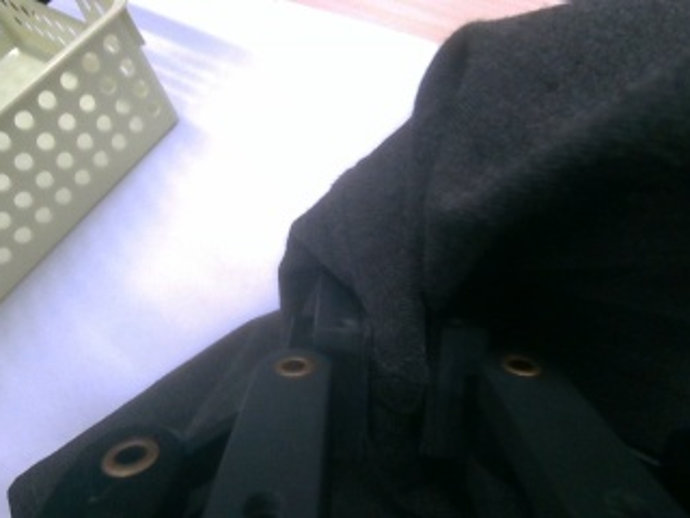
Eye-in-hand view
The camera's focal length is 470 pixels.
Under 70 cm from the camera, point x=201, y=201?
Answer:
Yes.
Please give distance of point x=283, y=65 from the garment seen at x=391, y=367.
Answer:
29.3 cm.
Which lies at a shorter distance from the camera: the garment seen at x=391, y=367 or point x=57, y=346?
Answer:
The garment seen at x=391, y=367.
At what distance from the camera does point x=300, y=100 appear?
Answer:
30.4 cm.
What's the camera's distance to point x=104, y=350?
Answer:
24.1 cm.
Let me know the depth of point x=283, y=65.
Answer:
32.3 cm.
